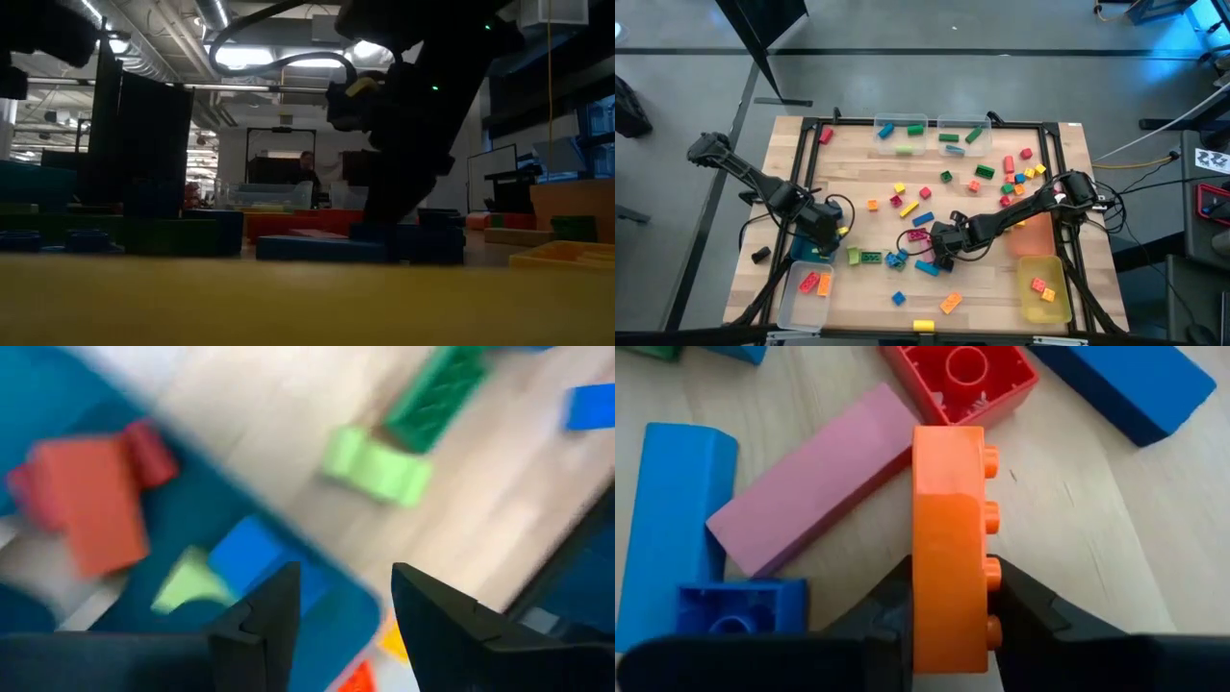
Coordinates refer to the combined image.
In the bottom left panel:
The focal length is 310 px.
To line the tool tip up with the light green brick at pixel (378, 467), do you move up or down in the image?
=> Up
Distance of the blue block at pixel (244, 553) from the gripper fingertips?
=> 0.052 m
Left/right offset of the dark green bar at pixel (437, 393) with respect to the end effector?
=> Right 0.067 m
